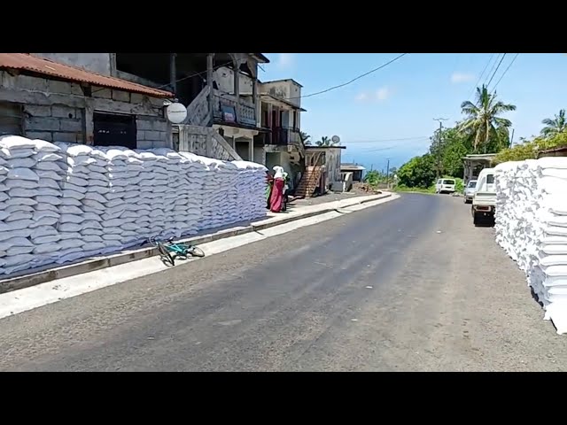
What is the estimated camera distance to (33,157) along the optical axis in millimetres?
6777

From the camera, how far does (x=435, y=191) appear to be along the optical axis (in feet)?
159

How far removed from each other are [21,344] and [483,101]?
47.0 m

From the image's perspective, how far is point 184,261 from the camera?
855 cm

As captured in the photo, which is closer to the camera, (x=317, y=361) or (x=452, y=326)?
(x=317, y=361)

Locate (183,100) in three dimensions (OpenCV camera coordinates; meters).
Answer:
(-4.86, -5.47, 21.42)

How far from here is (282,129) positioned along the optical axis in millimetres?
28766

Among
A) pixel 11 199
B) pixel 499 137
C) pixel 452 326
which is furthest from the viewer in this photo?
pixel 499 137

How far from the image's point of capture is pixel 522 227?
8070 millimetres

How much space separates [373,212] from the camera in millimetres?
20562

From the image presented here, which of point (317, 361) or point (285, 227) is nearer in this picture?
point (317, 361)

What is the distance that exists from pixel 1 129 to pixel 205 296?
244 inches

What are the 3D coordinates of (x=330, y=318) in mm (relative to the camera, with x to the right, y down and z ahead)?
(562, 1278, 5301)

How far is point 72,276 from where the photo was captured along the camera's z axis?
22.8 ft

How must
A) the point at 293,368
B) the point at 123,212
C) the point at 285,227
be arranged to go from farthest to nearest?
1. the point at 285,227
2. the point at 123,212
3. the point at 293,368

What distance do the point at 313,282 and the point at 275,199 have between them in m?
10.6

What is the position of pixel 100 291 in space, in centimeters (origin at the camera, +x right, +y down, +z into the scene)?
(-264, 114, 634)

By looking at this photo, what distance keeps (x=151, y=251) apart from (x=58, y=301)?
2.93 metres

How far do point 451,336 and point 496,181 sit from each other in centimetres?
905

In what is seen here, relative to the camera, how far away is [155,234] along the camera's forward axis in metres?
9.51

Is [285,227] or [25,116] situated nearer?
[25,116]

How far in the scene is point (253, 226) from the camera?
510 inches

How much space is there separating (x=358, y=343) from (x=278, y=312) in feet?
4.30
